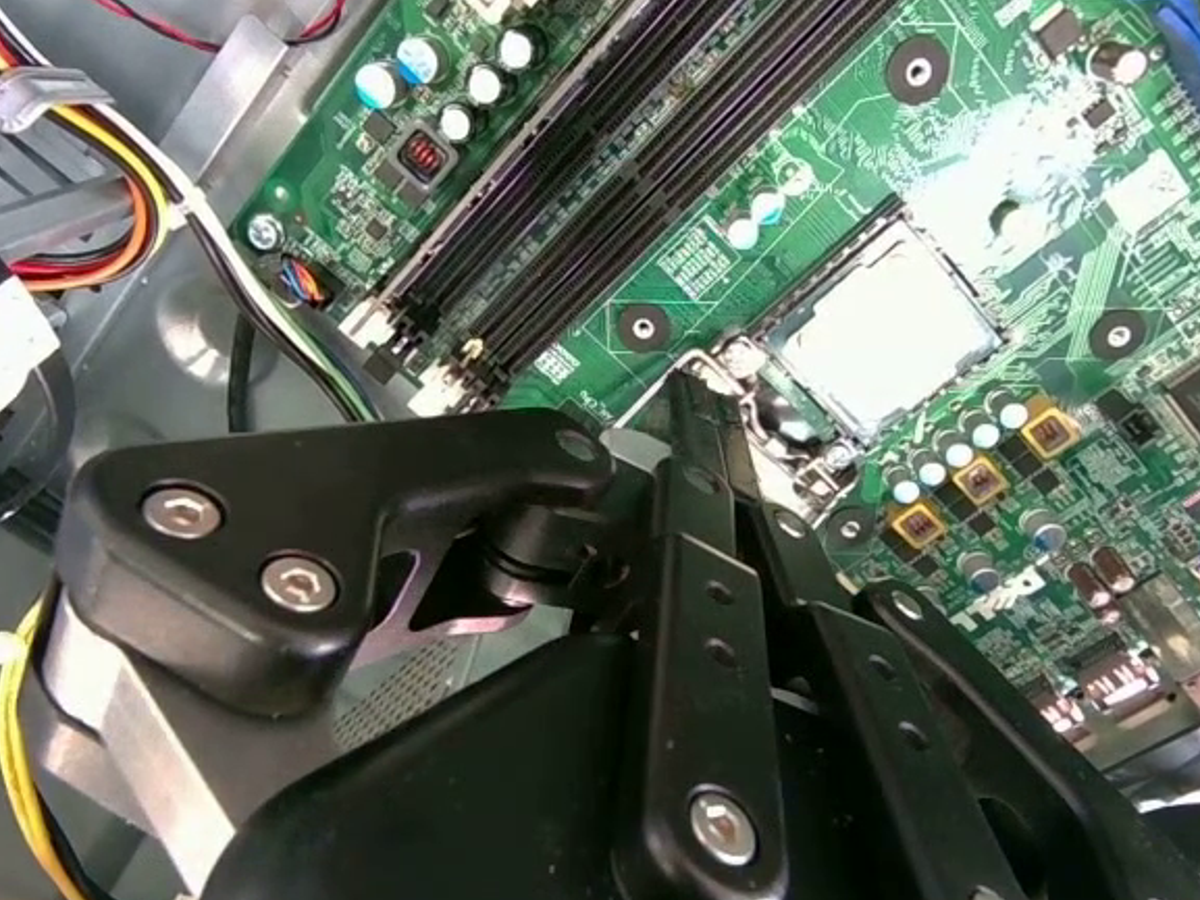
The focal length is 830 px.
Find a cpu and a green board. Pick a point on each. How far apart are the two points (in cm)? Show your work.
Cpu: pixel (882, 319), depth ≈ 17.9 cm
Green board: pixel (614, 348), depth ≈ 19.1 cm
Difference in the image plane ≈ 5.9 cm
Depth difference = 19.1 − 17.9 = 1.2 cm
Total distance = √(difference in the image plane² + depth difference²) = √(5.9² + 1.2²) = 6.0 cm
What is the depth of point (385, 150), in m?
0.170
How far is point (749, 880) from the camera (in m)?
0.061
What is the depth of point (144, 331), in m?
0.205
